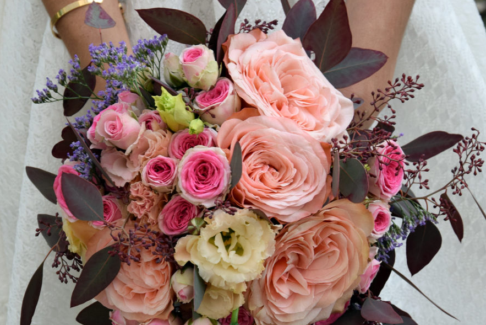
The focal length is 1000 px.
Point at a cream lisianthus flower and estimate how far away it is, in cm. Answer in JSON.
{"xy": [229, 248], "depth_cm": 63.8}
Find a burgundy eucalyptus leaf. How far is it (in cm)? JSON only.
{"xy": [330, 34], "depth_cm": 68.9}
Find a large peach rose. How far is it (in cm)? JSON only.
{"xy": [311, 267], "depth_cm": 64.6}
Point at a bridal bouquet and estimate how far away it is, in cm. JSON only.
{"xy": [244, 201], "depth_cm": 64.1}
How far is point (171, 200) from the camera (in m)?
0.644
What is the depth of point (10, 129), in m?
0.947
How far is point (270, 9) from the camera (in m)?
0.847
